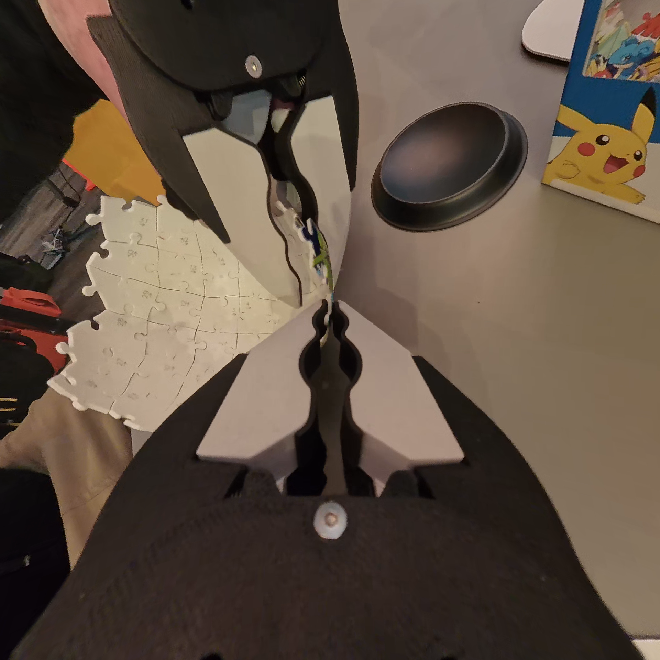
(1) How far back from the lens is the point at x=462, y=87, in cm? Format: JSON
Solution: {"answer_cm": 18.9}
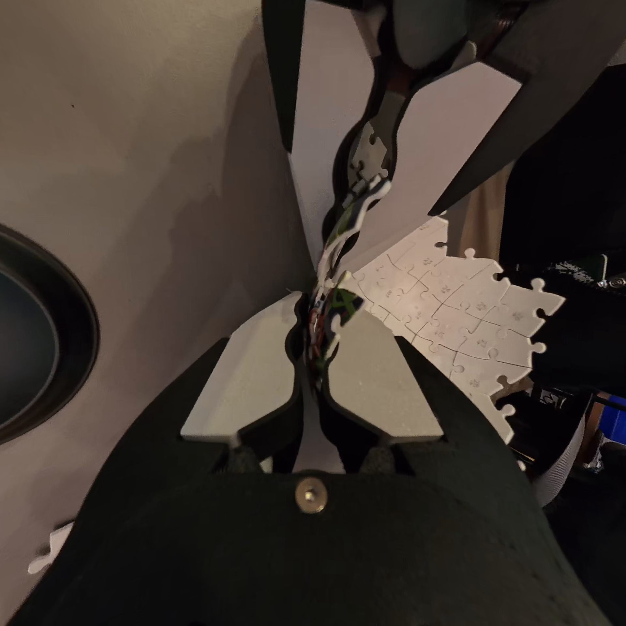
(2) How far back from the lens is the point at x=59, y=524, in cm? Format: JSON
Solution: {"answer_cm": 12.3}
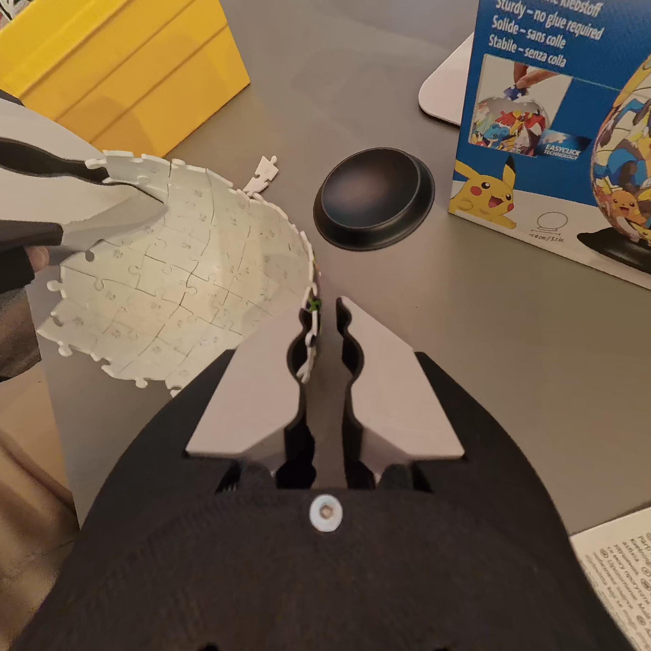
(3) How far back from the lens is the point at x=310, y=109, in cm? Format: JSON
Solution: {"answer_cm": 26.4}
